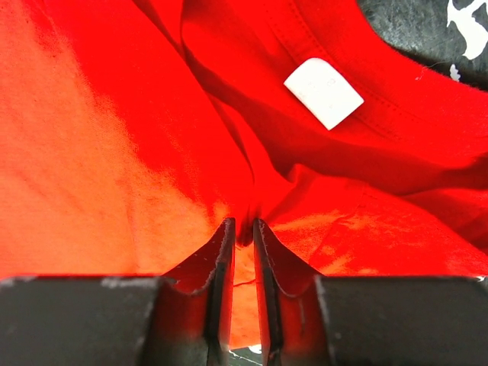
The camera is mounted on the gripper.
Find the left/right offset of the red cloth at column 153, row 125 relative to the tips of the gripper.
4.3 cm left
How far away from the fingertips is the small white label?
Approximately 7.4 cm
What depth does the camera see the red cloth at?
Approximately 14.4 cm
